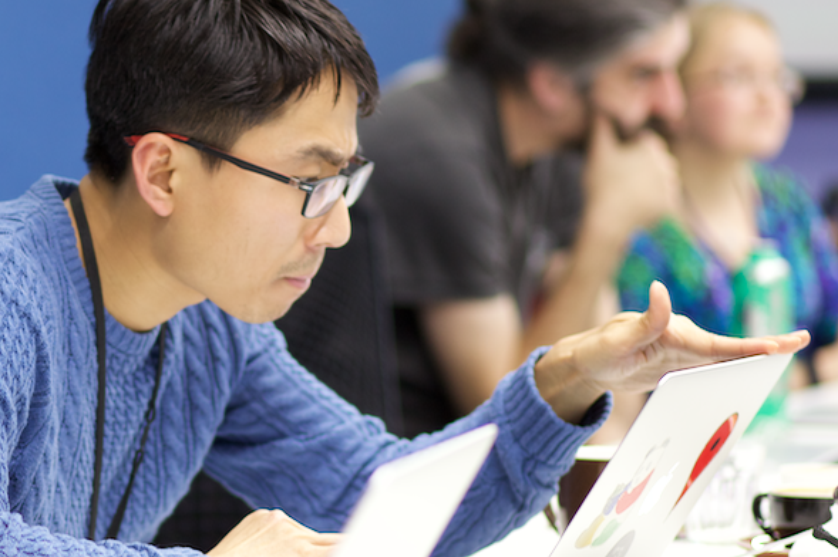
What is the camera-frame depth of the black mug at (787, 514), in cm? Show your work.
Edges: (752, 515), (831, 518)
Actual size across the line of sight ≈ 4.7 cm
Size in pixels = sqrt((831 - 752)^2 + (518 - 515)^2) = 79 px
Focal length ≈ 6010 px
Distance = focal length * actual size / size in pixels = 6010 * 4.7 / 79 = 357.6 cm
